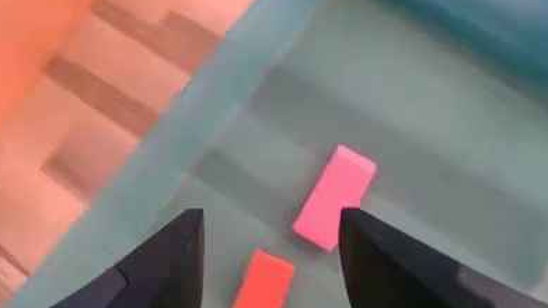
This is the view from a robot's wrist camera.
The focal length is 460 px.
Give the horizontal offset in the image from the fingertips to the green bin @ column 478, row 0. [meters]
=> Right by 0.103 m
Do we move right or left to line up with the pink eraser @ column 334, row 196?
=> Right
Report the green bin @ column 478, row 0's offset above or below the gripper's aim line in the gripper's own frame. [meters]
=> Up by 0.047 m
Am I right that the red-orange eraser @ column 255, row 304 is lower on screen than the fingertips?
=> Yes
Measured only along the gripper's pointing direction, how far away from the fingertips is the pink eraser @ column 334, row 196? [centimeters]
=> 10.5 cm
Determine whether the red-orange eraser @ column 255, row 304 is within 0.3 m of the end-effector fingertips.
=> Yes
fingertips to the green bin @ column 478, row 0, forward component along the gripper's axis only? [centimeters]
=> 12.6 cm
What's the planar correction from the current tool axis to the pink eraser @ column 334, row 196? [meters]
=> Right by 0.038 m, down by 0.045 m
